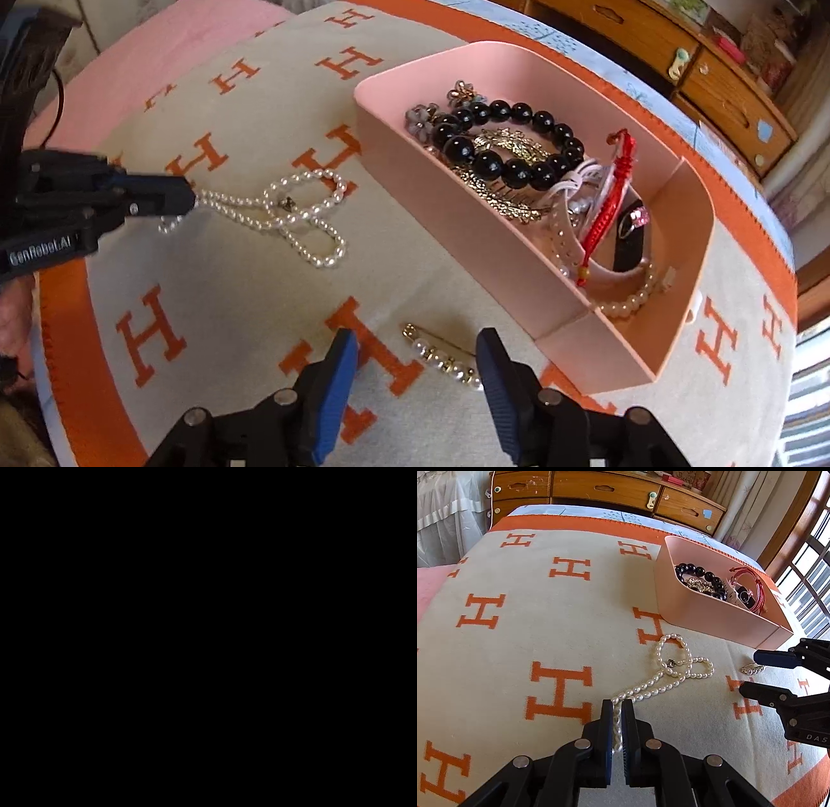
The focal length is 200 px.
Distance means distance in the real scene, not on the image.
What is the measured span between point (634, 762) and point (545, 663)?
0.100 metres

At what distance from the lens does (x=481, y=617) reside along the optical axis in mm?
148

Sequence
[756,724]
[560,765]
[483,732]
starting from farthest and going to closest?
[756,724], [483,732], [560,765]

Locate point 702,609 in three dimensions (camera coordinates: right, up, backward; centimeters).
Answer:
(7.3, 2.8, -17.0)

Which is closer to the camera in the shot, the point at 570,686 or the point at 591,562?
the point at 570,686

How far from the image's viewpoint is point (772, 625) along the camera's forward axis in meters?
0.176

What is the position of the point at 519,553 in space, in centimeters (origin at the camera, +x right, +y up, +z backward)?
(-13.2, 11.4, -21.3)

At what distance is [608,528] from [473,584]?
23.1cm

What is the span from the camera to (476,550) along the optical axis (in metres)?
0.205

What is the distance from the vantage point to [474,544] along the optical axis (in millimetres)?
213

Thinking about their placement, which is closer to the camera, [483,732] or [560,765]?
[560,765]

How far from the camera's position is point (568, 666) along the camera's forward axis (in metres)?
0.142

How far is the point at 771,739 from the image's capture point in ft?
0.464

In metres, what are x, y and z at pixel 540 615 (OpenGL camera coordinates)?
(-0.073, 0.022, -0.163)

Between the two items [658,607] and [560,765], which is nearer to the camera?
[560,765]

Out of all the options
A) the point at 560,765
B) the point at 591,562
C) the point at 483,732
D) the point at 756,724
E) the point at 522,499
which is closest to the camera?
the point at 560,765

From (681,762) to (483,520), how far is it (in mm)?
1273

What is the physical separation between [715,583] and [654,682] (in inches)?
6.99

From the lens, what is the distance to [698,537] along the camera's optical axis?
0.409 metres

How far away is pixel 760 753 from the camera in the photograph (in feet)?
0.427

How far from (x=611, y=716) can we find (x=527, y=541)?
265 mm

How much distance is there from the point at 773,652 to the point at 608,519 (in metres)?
0.347

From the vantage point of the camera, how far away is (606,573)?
219 mm
